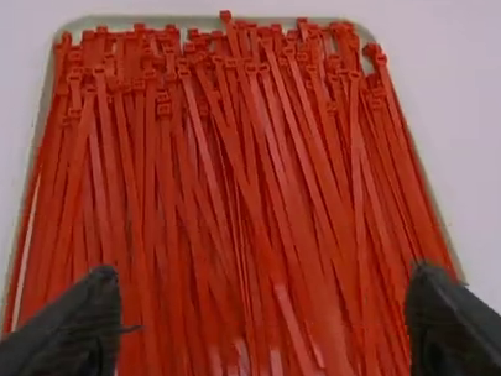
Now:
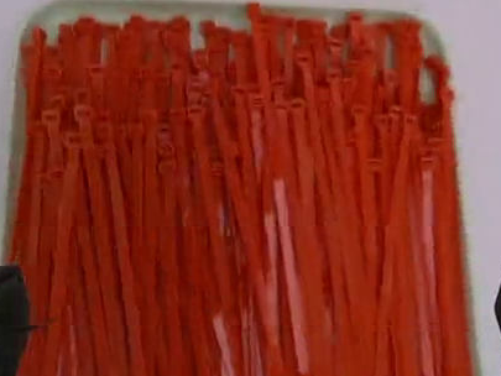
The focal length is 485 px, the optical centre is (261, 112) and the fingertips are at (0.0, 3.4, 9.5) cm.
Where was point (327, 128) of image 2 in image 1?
[289, 81]
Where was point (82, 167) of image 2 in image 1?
[96, 107]
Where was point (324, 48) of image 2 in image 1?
[282, 40]
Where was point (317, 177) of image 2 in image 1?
[284, 112]
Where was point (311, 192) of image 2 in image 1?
[281, 122]
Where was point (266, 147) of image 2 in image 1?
[242, 95]
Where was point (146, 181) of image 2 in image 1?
[147, 119]
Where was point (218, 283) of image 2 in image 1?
[208, 189]
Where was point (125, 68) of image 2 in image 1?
[130, 54]
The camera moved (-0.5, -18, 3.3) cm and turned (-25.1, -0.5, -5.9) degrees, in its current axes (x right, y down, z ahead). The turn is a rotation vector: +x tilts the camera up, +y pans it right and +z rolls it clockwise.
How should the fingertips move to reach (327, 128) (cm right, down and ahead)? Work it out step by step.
Match in image 1: (289, 81)
Lens distortion: small
Without the rotation = (289, 81) rotated by (25.1, 0.5, 5.9) degrees = (313, -150)
Parallax in y = -150 - 128 = -278 px
Pixels from centre = -150 - 112 = -262 px
Depth = (focal length * move down - pixels from centre * move ahead) / parallax = (485 * (-18) - (-262) * 3.3) / (-278) = (-8730 - (-864.6)) / (-278) = -7865.4 / (-278) = 28.3 cm
Right of the camera = (x - centre x) * depth / focal length = (327 - 261) * 28.3 / 485 = 3.9 cm
Down from the camera = (y - centre y) * depth / focal length = (128 - 112) * 28.3 / 485 = 0.9 cm
Offset = (right, down, depth) - fingertips = (3.9, 0.9, 28.3) - (0.0, 3.4, 9.5) = (3.9, -2.5, 18.8) cm
If I closed now, would that point be between the fingertips? no
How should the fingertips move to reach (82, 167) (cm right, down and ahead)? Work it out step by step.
Match in image 1: (96, 107)
Lens distortion: small
Without the rotation = (96, 107) rotated by (25.1, 0.5, 5.9) degrees = (95, -141)
Parallax in y = -141 - 167 = -308 px
Pixels from centre = -141 - 112 = -253 px
Depth = (focal length * move down - pixels from centre * move ahead) / parallax = (485 * (-18) - (-253) * 3.3) / (-308) = (-8730 - (-834.9)) / (-308) = -7895.1 / (-308) = 25.6 cm
Right of the camera = (x - centre x) * depth / focal length = (82 - 261) * 25.6 / 485 = -9.4 cm
Down from the camera = (y - centre y) * depth / focal length = (167 - 112) * 25.6 / 485 = 2.9 cm
Offset = (right, down, depth) - fingertips = (-9.4, 2.9, 25.6) - (0.0, 3.4, 9.5) = (-9.4, -0.5, 16.1) cm
If I closed now, would that point be between the fingertips? no
